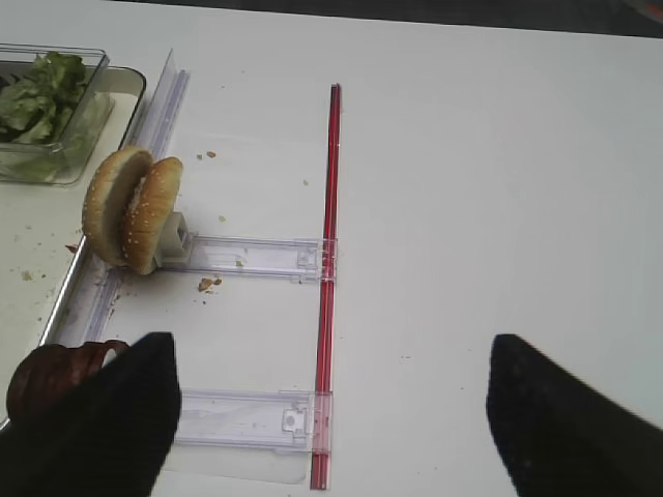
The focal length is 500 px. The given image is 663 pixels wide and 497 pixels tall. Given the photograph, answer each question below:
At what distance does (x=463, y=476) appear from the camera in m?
0.318

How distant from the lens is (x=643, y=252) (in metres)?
0.435

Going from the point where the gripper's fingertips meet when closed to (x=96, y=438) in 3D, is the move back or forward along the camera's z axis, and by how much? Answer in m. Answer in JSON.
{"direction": "back", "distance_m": 0.037}

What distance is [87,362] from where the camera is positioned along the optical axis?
28.8 cm

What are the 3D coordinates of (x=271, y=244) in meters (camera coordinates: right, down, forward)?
(-0.052, 0.010, 0.416)

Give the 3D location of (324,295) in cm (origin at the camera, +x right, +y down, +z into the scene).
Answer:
(-0.7, 4.9, 39.1)

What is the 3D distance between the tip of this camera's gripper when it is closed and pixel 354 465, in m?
0.228

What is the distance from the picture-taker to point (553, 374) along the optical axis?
96mm

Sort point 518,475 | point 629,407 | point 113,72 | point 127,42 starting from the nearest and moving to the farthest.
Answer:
point 518,475 → point 629,407 → point 113,72 → point 127,42

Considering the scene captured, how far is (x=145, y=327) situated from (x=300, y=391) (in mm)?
122

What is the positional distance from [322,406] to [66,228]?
0.828ft

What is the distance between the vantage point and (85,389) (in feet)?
0.294

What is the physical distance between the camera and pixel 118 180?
33.1cm

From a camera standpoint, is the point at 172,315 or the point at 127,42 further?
the point at 127,42

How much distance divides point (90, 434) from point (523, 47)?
0.655 meters

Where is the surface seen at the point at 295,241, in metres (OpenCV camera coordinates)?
(-0.032, 0.007, 0.420)

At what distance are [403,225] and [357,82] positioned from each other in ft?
0.666

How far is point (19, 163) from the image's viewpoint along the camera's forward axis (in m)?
0.425

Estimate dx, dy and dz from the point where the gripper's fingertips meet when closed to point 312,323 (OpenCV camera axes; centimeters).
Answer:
(-1.6, 3.4, 25.6)

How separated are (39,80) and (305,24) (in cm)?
30.6

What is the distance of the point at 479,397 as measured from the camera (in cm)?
34.9

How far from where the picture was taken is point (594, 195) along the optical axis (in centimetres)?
47.3

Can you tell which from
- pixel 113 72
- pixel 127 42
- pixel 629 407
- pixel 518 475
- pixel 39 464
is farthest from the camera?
pixel 127 42

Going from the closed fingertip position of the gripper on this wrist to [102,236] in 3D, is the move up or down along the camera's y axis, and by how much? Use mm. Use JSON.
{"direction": "up", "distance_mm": 31}

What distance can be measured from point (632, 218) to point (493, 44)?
0.921 ft

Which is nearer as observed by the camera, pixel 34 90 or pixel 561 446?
pixel 561 446

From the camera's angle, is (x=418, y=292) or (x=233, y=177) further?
(x=233, y=177)
